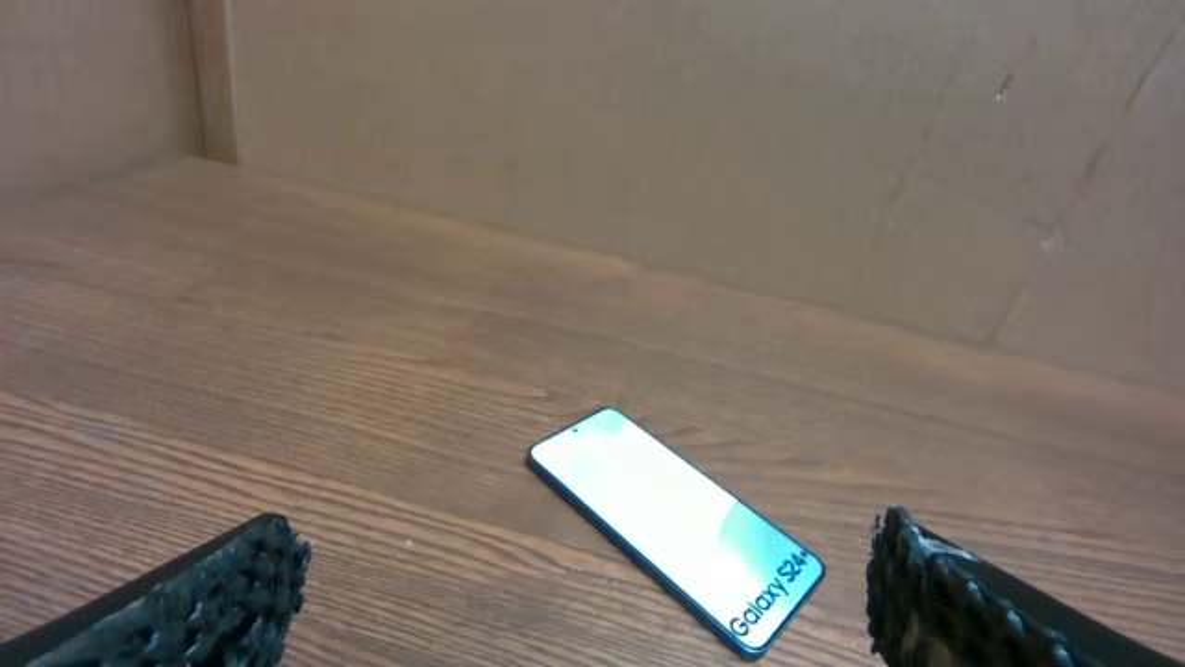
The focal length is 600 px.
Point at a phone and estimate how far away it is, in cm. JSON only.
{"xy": [734, 567], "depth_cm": 29.7}
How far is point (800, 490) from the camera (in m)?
0.369
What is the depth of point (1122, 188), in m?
0.519
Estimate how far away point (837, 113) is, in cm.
53.0
